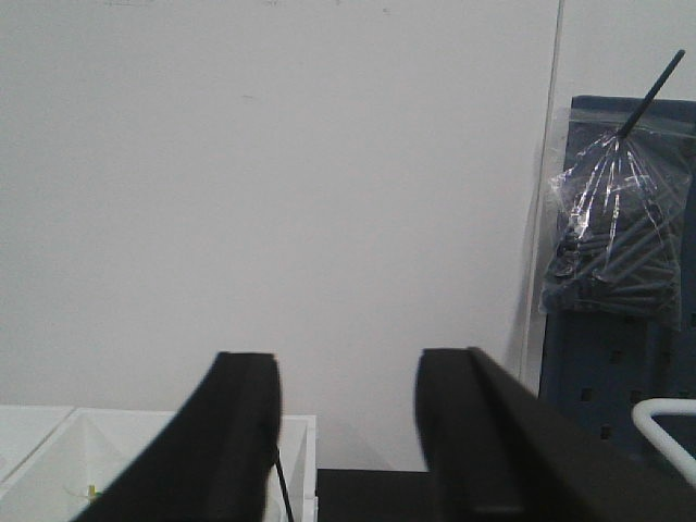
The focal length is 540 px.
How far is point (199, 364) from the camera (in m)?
0.77
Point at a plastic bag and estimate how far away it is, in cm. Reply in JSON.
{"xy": [620, 196], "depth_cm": 68.1}
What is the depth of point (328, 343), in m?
0.77
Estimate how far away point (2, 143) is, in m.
0.72
